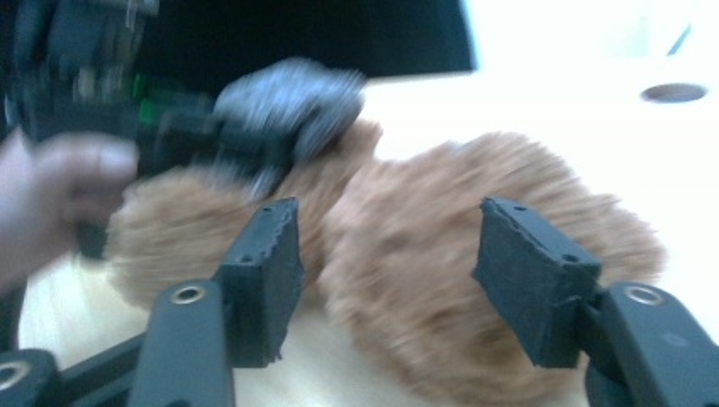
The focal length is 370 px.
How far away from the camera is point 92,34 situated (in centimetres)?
18.7

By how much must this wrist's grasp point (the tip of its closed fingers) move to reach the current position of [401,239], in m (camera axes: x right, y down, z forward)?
(0.009, 0.009, 0.042)

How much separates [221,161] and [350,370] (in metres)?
0.137

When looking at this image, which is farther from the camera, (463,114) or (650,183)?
(463,114)

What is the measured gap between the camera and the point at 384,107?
55.0 cm

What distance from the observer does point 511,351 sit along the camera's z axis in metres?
0.125

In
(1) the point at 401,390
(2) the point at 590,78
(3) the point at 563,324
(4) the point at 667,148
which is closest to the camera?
(3) the point at 563,324

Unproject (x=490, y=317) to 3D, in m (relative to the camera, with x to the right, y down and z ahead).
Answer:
(0.044, 0.038, 0.121)

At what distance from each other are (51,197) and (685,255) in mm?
339

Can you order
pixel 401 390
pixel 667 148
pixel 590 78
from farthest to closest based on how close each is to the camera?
pixel 590 78, pixel 667 148, pixel 401 390

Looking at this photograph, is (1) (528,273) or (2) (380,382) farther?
(2) (380,382)

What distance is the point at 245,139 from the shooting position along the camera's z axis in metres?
0.200

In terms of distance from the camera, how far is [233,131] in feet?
0.651

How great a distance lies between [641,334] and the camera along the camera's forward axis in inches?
2.10

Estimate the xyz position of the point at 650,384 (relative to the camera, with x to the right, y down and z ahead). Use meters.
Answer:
(0.037, 0.023, 0.047)

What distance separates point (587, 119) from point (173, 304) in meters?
0.382

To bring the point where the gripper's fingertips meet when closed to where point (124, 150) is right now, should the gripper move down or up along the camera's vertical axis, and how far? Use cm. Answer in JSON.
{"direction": "up", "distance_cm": 3.3}

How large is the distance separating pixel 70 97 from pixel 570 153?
13.47 inches

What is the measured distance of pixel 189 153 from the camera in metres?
0.196

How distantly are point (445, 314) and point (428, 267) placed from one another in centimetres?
1.8

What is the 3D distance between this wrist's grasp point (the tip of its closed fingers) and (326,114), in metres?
0.108

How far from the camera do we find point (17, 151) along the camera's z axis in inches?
7.31

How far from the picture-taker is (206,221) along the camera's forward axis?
19.7 cm

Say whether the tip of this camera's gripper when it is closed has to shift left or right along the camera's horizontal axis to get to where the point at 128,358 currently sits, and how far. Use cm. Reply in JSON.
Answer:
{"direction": "left", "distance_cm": 4.6}

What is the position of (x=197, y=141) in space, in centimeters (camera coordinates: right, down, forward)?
(-8.5, -3.2, 19.3)

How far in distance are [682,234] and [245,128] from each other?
0.254 m
